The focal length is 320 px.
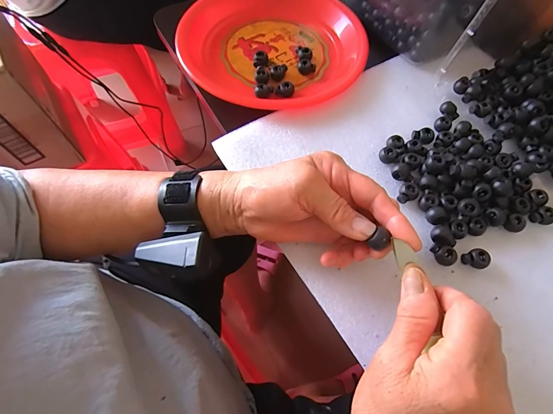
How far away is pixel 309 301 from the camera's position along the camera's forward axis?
0.940 m

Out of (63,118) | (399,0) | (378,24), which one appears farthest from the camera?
(63,118)

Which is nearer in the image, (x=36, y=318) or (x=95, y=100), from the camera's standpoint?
(x=36, y=318)

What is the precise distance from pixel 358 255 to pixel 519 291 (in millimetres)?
152

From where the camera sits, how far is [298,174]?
9.12 inches

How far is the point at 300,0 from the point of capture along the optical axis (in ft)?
1.427

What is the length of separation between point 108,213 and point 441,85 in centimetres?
38.4

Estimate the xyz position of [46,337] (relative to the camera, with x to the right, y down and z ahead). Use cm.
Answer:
(-14.2, 8.0, 19.7)

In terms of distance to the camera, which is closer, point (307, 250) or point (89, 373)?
point (89, 373)

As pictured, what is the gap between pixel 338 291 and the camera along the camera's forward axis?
0.269 metres

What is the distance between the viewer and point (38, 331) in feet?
0.647

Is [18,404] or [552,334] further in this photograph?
[552,334]

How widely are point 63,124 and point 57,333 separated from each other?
72.2 centimetres

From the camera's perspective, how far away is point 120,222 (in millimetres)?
283

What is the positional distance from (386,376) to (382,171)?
20.1 centimetres

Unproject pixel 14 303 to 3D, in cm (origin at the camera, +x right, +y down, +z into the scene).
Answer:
(-16.2, 6.0, 19.9)

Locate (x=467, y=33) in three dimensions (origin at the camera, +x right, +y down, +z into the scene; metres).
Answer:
(0.197, -0.180, 0.325)

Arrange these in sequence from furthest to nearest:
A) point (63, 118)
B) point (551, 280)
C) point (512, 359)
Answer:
point (63, 118)
point (551, 280)
point (512, 359)

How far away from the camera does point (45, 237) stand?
0.285 m

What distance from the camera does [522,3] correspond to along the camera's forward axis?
387 millimetres

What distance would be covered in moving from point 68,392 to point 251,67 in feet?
1.179

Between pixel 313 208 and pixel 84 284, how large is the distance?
0.187m

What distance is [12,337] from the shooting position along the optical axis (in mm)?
184
